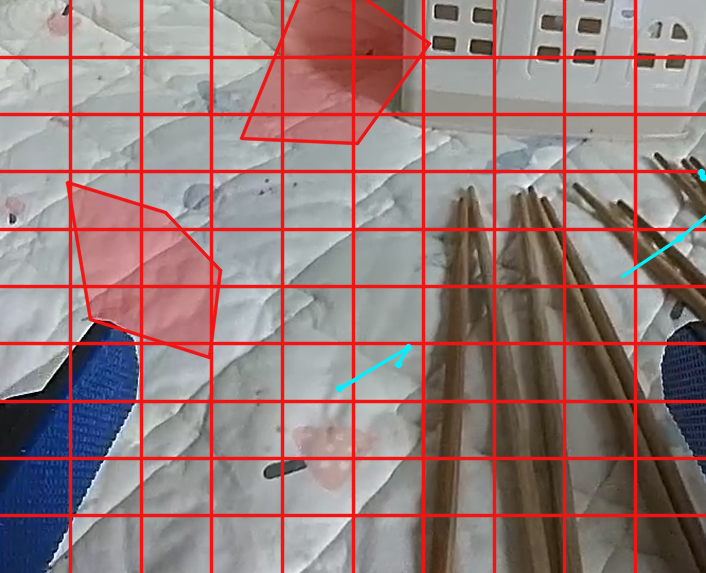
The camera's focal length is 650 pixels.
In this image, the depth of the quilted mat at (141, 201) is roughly 32.4 cm.
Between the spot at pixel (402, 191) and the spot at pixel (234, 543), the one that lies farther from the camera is the spot at pixel (402, 191).
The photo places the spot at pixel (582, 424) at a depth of 22.3 cm.
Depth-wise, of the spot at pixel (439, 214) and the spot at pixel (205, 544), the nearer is the spot at pixel (205, 544).
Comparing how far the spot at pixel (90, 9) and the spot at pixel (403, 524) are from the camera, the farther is the spot at pixel (90, 9).
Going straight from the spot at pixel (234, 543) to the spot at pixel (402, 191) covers 20.2 cm.
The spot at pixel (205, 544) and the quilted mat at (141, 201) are 19.2 cm apart.
